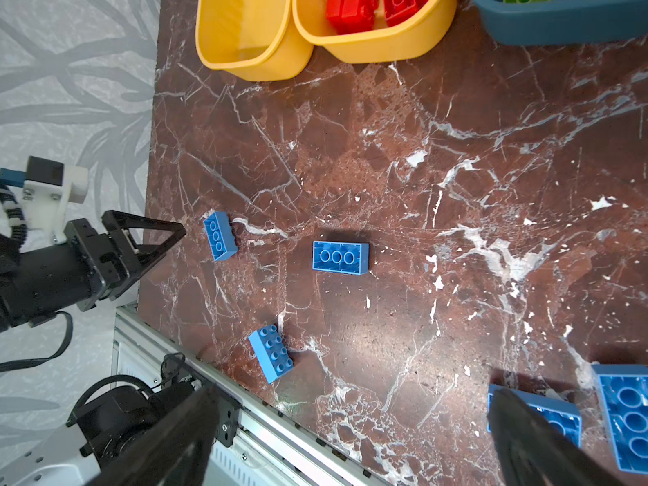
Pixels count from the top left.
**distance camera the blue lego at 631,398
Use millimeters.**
198 millimeters or so.

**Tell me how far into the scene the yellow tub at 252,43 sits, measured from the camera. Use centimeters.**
The depth is 40.1 centimeters.

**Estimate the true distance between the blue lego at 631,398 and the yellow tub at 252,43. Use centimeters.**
Looks like 54.7 centimeters.

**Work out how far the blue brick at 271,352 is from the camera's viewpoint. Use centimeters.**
I'd estimate 36.2 centimeters.

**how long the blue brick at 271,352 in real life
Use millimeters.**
Best guess, 62 millimeters.

